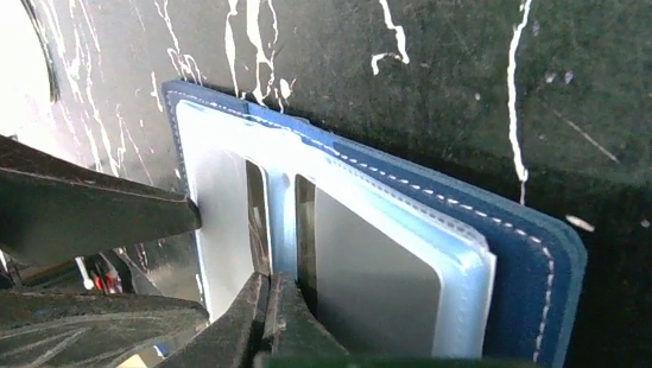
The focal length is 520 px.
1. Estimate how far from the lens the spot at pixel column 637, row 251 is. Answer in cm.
~7.9 cm
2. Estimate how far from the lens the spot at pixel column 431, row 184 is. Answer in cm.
~9.7 cm
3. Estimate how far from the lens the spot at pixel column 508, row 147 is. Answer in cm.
~9.1 cm
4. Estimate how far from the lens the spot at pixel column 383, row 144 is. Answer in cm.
~11.4 cm
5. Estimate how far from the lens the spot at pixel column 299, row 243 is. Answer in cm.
~13.3 cm
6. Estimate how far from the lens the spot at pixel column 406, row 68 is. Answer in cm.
~10.3 cm
